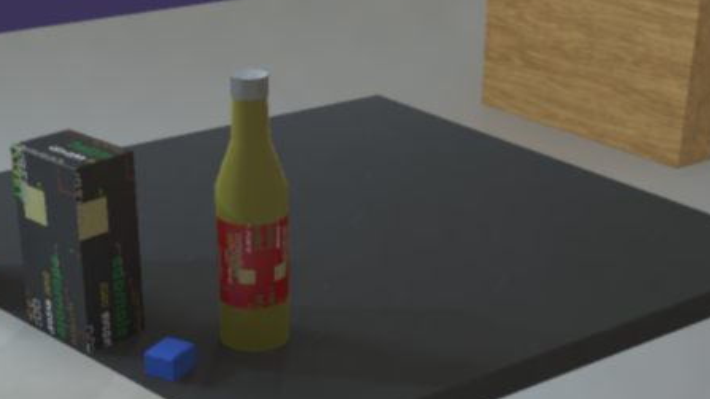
- What's the range from the camera to the bottle at pixel (251, 224)?
- 95.4 centimeters
- What's the camera's distance to the spot at (259, 306)?
- 98.1 centimeters
- How far off is the spot at (574, 282) from whoever took this picture?
- 113.7 centimeters
- Please tell me the depth of the spot at (45, 266) as seen from the camera.
- 99.7 centimeters
- Does the gap between the lens and the spot at (275, 317) exceed 200 centimeters? Reply YES or NO.
- NO
- the depth at the spot at (250, 226)?
- 95.4 centimeters
- Next, the distance between the spot at (237, 96) and the bottle at pixel (251, 224).
- 10.4 centimeters
